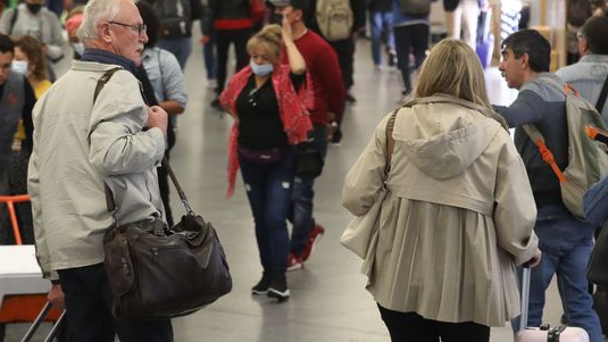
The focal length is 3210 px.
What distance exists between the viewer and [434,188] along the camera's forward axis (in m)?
10.3

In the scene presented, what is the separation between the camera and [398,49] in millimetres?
35835

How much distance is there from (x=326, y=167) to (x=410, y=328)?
17.4m

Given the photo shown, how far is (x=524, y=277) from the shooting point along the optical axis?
12.2 m

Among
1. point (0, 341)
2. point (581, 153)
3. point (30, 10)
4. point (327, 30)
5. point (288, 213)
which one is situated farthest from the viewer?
point (327, 30)

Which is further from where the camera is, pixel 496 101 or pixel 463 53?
pixel 496 101

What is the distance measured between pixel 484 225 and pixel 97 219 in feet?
4.10

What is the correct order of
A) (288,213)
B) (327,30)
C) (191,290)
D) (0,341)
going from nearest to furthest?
(191,290), (0,341), (288,213), (327,30)

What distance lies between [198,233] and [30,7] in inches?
570

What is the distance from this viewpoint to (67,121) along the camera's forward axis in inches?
411

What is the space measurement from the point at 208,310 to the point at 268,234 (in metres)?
0.64

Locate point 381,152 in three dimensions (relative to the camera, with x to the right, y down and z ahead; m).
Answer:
(0.25, -0.06, 10.54)

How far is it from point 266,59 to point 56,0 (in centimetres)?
2435

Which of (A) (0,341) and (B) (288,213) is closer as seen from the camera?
(A) (0,341)

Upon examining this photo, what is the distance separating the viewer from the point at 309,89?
780 inches

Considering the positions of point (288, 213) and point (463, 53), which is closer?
point (463, 53)

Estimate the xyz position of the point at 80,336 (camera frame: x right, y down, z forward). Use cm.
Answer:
(-74, 55, 1066)

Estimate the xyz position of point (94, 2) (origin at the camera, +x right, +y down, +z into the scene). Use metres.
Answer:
(-0.70, -0.56, 10.77)

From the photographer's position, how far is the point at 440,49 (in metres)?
10.6

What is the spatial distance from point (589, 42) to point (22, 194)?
447cm

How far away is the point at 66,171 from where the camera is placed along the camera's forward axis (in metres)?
10.4

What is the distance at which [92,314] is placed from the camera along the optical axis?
419 inches

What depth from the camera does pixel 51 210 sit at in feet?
34.2
